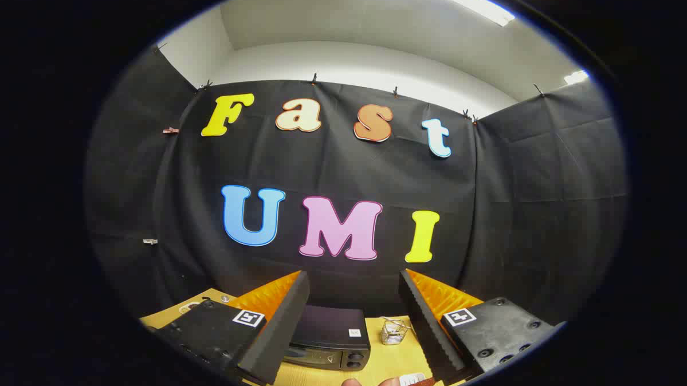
How far is the spot at pixel <351, 196> from where the picture was taken (centimeters)? 85.4 centimetres from the camera.
Estimate the depth separation of the spot at pixel <314, 58> relative to the spot at pixel <304, 259>. In centimeters, please. 37.7 centimetres behind.
I'd like the distance from the camera to the spot at pixel <466, 136>. In centimeters, please. 100.2 centimetres.
What is the Euclidean distance between the spot at pixel <304, 259> and the spot at pixel <275, 185> (centimeters)? I get 40.9 centimetres.
Where along the depth axis is the spot at pixel <358, 220>, counting from the camera (centimeters)? 83.1 centimetres.
In this picture, how far from the camera is the spot at pixel <275, 185> (centimeters)? Maybe 84.2 centimetres.
